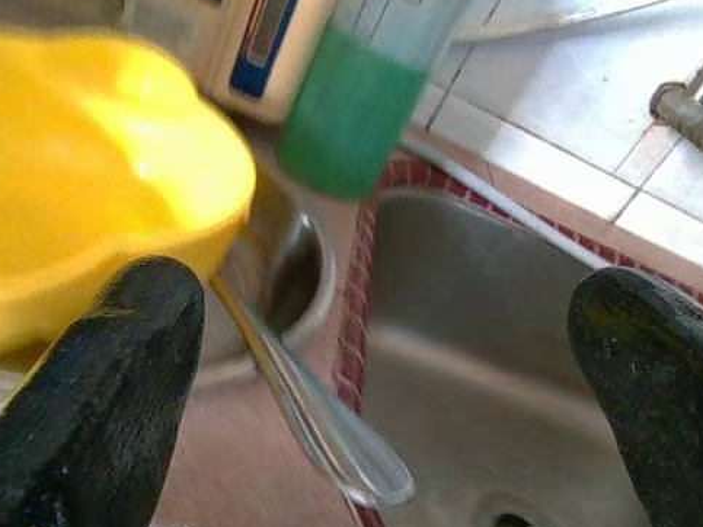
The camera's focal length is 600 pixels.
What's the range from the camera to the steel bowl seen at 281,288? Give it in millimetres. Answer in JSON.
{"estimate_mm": 223}
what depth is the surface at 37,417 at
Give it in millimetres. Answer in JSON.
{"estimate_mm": 60}
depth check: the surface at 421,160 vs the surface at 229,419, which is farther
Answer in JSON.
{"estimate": "surface at 421,160"}
